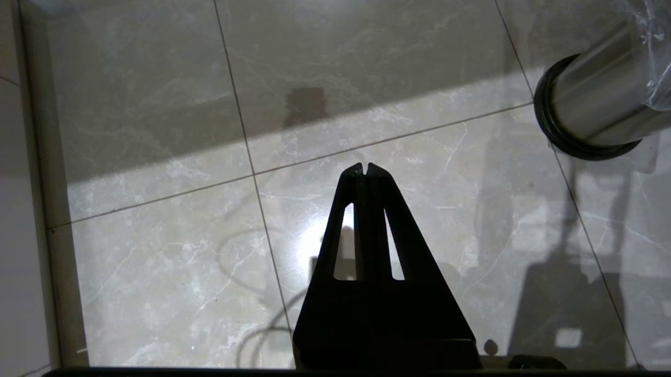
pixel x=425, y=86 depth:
74 cm
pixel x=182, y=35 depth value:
76 cm
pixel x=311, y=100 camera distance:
73 cm
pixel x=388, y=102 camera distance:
73 cm
